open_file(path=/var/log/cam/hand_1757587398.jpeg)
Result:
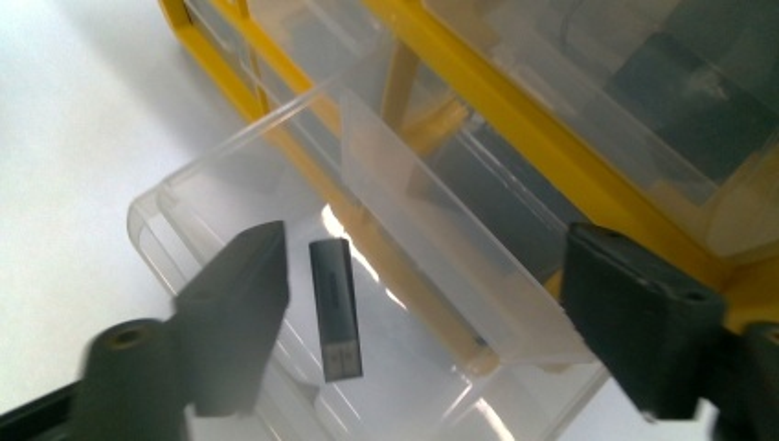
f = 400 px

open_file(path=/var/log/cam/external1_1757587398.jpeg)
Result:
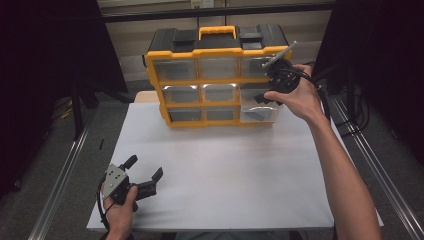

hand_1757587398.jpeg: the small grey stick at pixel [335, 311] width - 1.6 cm.
